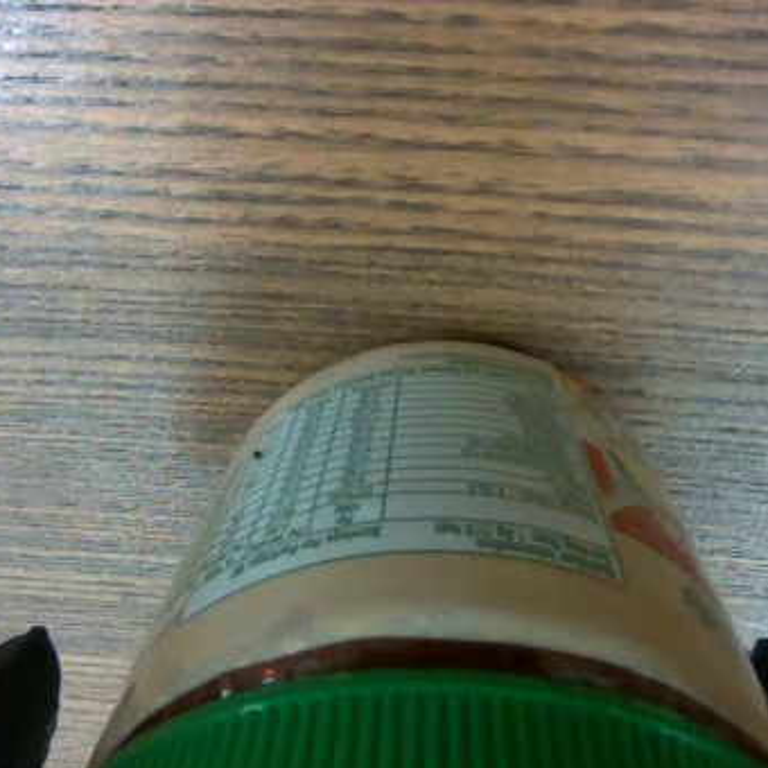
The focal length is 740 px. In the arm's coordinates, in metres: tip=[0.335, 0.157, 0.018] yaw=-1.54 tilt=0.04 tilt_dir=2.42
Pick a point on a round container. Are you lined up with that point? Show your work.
Round container: pixel (443, 644)
Spot straight below the gripper: (404, 537)
Gap right in the image ≈ 0.005 m
Gap up in the image ≈ 0.031 m (as if seen from straight overhead; perspective puts the point's pixel below the landing spot)
Image right, in the arm's axes = (cos(yaw), sin(yaw)) = (cos(-1.54), sin(-1.54)) = (0.031, -1.000)
Image up, in the arm's axes = (-sin(yaw), cos(yaw)) = (1.000, 0.031)
Move = gap right · image right + gap up · image up = 0.005 · (0.031, -1.000) + 0.031 · (1.000, 0.031) = (0.031, -0.004) m
New position = tip + move = (0.335, 0.157) + (0.031, -0.004) = (0.366, 0.153) m
Distance to move = √(0.031² + (-0.004)²) = 0.031 m
Lined up (within 0.02 m)? 0.031 ≥ 0.02, so no
